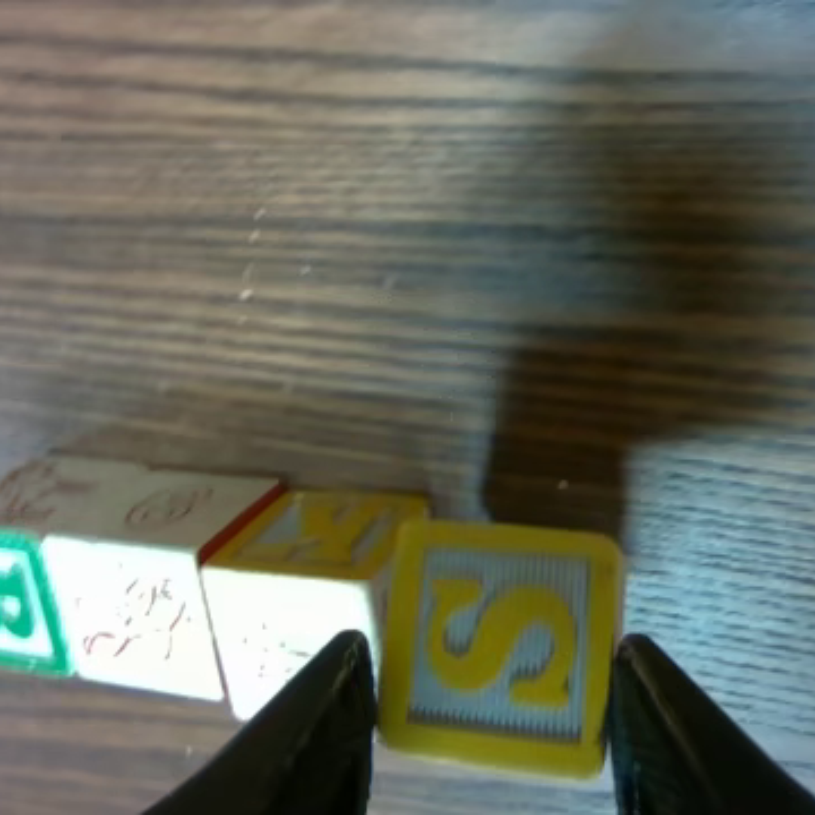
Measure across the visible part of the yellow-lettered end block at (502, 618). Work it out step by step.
Real span ≈ 3.1 cm
Edge pixels: (487, 764), (512, 525)
Span in the image = sqrt((512 - 487)^2 + (764 - 525)^2) = 240 px
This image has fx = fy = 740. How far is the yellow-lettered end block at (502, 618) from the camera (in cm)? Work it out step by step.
Depth = focal length * real span / span in the image = 740 * 3.1 / 240 = 9.6 cm
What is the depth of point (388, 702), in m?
0.098
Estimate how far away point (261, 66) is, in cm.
11.7
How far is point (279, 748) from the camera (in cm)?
6.4
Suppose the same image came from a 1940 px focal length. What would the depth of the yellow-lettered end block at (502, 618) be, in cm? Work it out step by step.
Depth = focal length * real span / span in the image = 1940 * 3.1 / 240 = 25.1 cm
